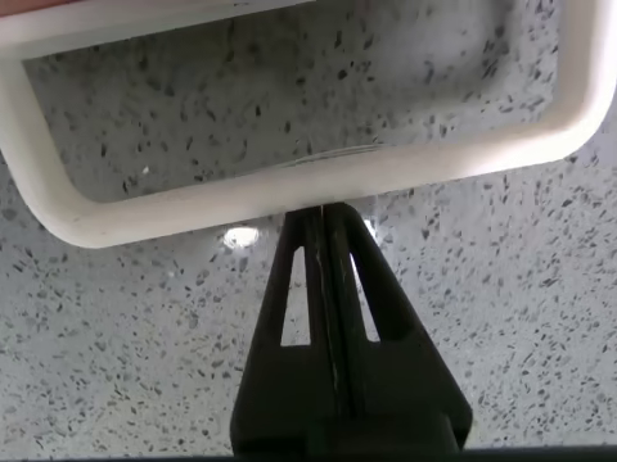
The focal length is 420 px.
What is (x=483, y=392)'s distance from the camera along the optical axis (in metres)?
0.193

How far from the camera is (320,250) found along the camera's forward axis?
0.316 feet

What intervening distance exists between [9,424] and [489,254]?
21.3cm

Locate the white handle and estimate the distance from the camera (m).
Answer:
(309, 193), 0.103 m

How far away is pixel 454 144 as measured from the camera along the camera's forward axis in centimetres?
10.5

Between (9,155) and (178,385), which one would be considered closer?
(9,155)

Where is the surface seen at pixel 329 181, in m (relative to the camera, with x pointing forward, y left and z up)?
(0.103, -0.005, 0.012)

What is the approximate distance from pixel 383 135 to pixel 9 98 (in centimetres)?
11.0

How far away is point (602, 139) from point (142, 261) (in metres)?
0.173

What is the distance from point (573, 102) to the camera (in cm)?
10.7

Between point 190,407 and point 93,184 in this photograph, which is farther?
point 190,407

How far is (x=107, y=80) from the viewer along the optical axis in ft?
0.417

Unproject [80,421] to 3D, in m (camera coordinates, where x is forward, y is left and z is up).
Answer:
(0.175, 0.099, -0.083)

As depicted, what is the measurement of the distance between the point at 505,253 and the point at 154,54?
5.77 inches

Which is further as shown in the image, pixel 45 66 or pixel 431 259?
pixel 431 259

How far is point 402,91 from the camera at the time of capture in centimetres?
13.9

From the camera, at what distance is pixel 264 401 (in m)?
0.067

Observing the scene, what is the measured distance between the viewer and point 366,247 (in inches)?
3.89
